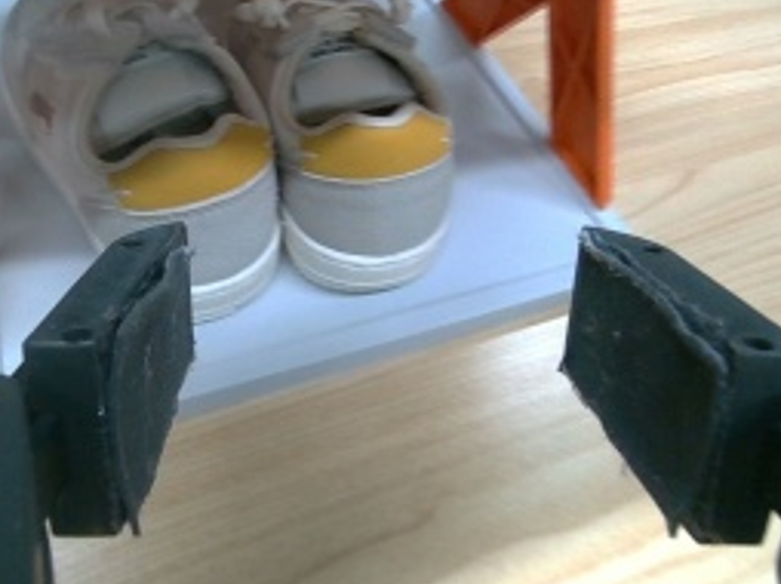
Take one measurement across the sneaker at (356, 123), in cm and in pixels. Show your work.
Actual span ≈ 5.6 cm
Opposite edges: (276, 144), (443, 102)
Span in pixels = √((443 - 276)² + (144 - 102)²) = 172 px
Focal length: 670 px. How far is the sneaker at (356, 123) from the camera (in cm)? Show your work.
Depth = focal length × actual span / span in pixels = 670 × 5.6 / 172 = 21.8 cm
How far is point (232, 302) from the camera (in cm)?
22.0
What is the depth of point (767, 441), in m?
0.066
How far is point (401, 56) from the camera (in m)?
0.224
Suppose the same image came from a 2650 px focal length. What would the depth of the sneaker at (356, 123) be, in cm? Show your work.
Depth = focal length × actual span / span in pixels = 2650 × 5.6 / 172 = 86.3 cm
